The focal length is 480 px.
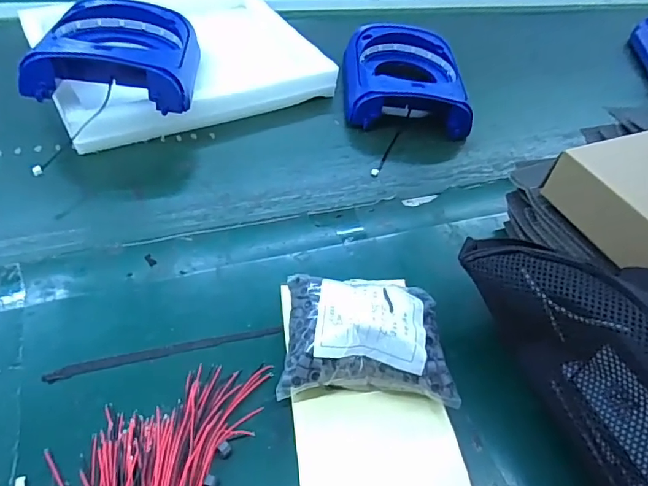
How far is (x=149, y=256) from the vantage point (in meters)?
0.451

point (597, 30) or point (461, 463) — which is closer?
point (461, 463)

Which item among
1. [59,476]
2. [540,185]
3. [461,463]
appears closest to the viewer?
[59,476]

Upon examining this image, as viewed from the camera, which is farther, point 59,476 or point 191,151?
point 191,151

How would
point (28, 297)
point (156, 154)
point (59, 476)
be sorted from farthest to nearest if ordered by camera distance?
point (156, 154) → point (28, 297) → point (59, 476)

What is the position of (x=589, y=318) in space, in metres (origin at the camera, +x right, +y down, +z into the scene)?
(0.187, 0.053, 0.335)

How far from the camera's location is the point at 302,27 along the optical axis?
2.746 ft

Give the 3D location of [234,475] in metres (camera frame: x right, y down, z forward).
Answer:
(-0.062, 0.160, 0.328)

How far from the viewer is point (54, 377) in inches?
14.28

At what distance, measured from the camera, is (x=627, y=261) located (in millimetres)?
401

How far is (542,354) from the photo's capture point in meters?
0.368

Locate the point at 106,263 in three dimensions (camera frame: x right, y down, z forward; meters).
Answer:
(-0.200, 0.019, 0.438)

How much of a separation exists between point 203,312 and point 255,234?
103 mm

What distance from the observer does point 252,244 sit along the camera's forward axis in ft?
1.562

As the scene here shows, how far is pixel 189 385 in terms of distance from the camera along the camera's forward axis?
36.8cm

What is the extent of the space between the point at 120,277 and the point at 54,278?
0.179 feet

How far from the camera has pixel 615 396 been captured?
0.324m

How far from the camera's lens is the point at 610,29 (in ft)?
3.087

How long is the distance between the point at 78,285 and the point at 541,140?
0.606 meters

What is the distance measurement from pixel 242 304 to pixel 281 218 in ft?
0.376

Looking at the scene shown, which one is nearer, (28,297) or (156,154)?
(28,297)

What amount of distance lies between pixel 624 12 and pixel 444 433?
3.088 feet

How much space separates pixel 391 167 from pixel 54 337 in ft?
1.335
